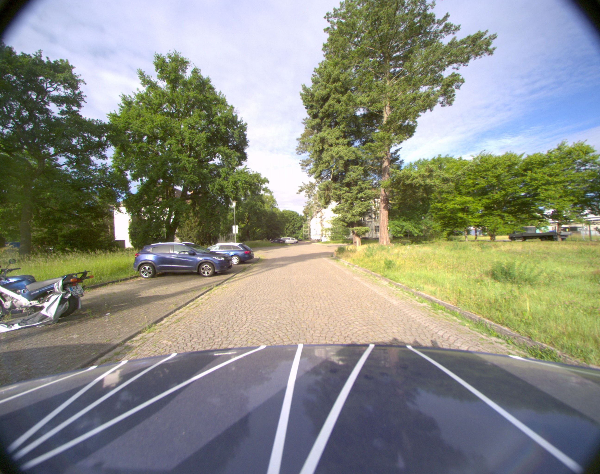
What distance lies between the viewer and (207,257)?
31.4 ft

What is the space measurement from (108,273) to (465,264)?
1493 centimetres

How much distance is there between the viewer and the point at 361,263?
12.0m

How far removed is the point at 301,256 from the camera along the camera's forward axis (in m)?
18.8

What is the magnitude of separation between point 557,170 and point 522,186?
5.02m

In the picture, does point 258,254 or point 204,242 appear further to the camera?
point 204,242

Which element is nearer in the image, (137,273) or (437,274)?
(437,274)

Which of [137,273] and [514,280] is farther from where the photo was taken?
[137,273]

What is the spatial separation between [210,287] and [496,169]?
109 ft

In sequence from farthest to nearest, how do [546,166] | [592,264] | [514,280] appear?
[546,166] > [592,264] > [514,280]

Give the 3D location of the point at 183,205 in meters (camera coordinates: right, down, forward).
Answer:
(-14.61, -4.18, 26.08)

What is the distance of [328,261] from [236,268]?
20.9 ft

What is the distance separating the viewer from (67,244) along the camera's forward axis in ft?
79.7

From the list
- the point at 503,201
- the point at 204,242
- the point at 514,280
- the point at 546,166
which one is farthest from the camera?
the point at 204,242

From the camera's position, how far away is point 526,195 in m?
25.8

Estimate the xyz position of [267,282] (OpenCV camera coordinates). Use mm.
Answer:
(-1320, 1689, 8329)

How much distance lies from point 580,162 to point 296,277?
2904cm

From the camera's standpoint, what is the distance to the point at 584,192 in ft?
63.8

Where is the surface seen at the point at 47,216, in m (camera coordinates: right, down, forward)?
(-26.45, -2.33, 21.99)

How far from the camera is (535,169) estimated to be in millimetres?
21394

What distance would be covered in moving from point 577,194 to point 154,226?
1683 inches

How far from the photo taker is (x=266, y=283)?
26.4ft

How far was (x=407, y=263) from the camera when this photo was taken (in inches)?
381
